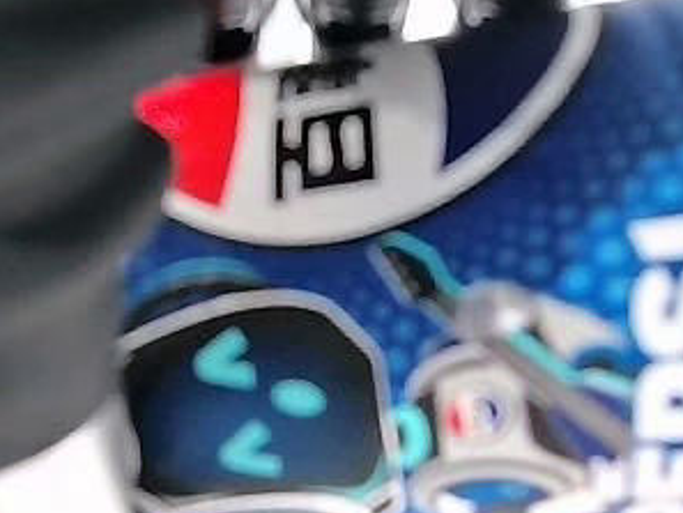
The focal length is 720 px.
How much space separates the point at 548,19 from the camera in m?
0.088

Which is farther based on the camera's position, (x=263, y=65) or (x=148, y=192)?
(x=263, y=65)

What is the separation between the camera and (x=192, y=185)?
0.089m

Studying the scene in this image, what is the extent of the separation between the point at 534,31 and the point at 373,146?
0.020m

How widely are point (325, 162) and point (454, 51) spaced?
0.060 feet

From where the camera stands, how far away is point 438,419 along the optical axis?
0.090 metres

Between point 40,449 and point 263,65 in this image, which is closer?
point 40,449

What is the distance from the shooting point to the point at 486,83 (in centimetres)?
8.9

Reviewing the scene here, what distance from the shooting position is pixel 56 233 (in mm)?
55

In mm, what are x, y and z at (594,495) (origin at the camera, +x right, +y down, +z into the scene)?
(32, 31, 94)

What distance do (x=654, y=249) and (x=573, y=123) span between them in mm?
17

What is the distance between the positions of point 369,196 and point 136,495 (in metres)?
0.046

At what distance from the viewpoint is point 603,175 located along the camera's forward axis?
0.088 meters

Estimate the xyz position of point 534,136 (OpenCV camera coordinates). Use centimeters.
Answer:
(2.1, -1.3, 8.9)

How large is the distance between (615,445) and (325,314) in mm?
40

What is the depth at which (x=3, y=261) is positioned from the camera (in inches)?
2.04

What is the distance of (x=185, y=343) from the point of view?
8.7cm

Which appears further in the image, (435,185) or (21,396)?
(435,185)

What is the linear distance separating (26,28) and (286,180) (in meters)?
0.046

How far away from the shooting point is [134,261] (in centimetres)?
8.5

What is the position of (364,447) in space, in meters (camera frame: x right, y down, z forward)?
(0.003, 0.024, 0.090)
